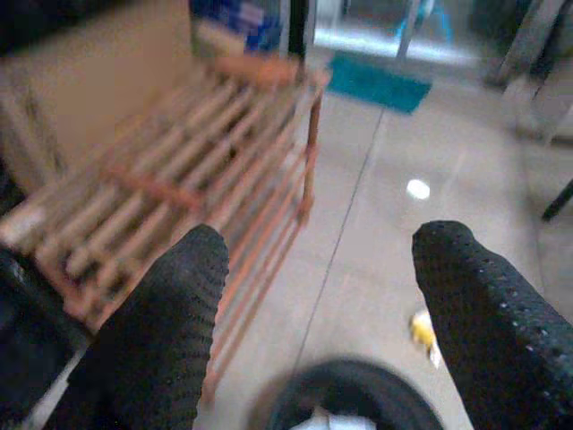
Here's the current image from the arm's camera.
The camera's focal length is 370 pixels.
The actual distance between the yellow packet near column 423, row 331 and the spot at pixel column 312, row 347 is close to 24 cm.
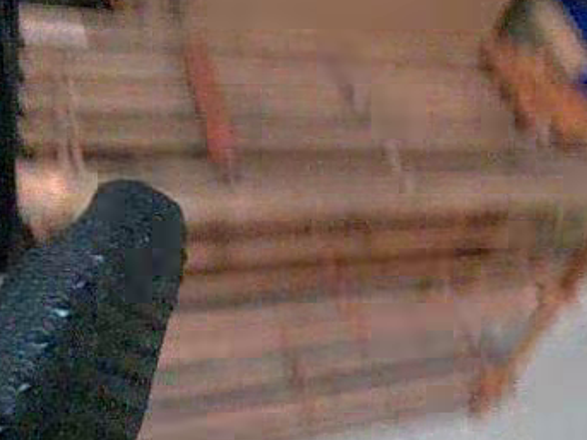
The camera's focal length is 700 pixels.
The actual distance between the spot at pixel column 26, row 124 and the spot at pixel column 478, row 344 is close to 69 cm.
